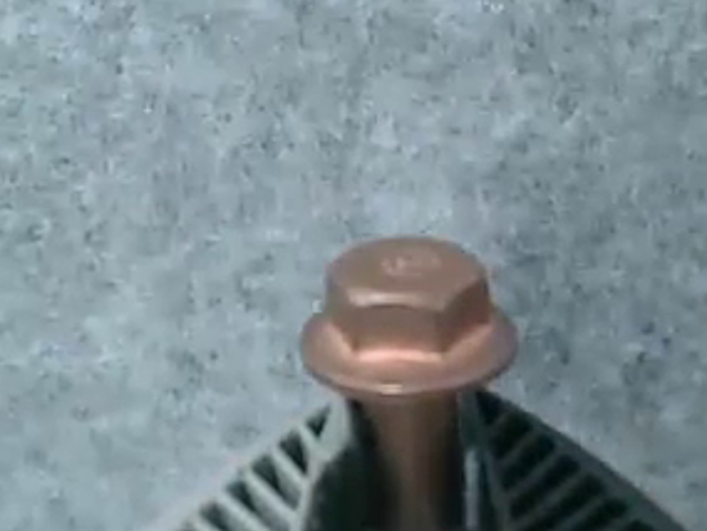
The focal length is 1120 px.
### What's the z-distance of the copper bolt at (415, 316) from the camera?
Approximately 4.1 in.

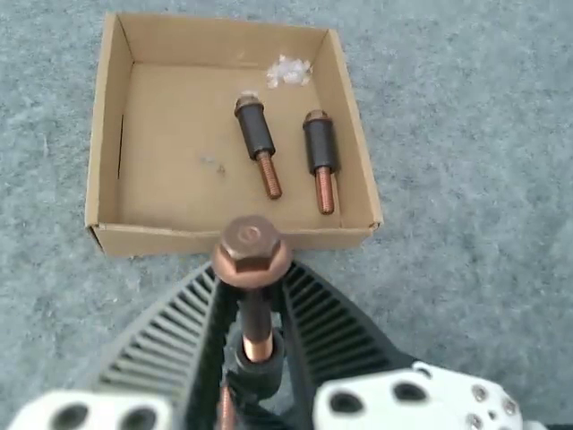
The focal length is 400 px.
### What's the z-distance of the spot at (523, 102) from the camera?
Approximately 13.3 in.

